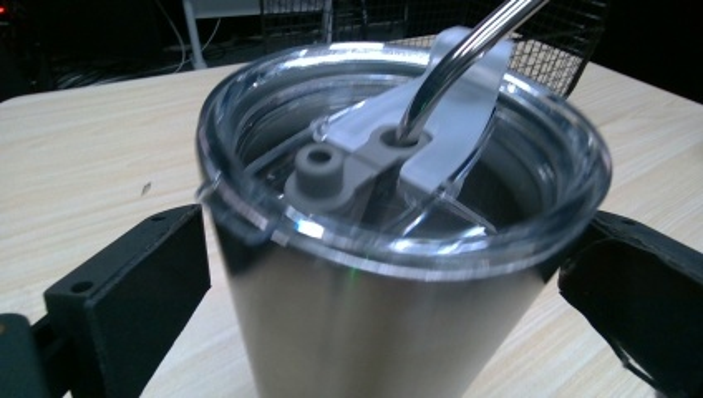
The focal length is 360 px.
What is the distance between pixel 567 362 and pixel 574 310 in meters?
0.040

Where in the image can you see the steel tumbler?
[390, 274]

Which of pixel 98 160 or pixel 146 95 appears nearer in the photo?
pixel 98 160

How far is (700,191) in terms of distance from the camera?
35.1 centimetres

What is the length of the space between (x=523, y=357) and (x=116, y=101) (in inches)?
17.84

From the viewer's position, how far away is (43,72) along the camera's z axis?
1443 mm

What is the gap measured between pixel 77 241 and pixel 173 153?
11.3cm

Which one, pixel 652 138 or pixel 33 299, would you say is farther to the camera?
pixel 652 138

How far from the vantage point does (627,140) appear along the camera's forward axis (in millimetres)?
416

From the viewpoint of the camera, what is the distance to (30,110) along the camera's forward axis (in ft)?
1.221

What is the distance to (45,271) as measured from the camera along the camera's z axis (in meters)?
0.230

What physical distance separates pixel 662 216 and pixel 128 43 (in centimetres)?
193.0

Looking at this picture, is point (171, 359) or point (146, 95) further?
point (146, 95)

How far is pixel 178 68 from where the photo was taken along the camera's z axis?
1848mm

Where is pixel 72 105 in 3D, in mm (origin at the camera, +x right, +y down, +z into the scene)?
(-302, -102, 385)

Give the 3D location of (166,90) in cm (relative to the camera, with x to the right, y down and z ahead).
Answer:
(-21.9, -12.9, 42.4)

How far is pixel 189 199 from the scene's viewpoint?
0.946 feet

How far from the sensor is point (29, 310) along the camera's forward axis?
20.9 centimetres
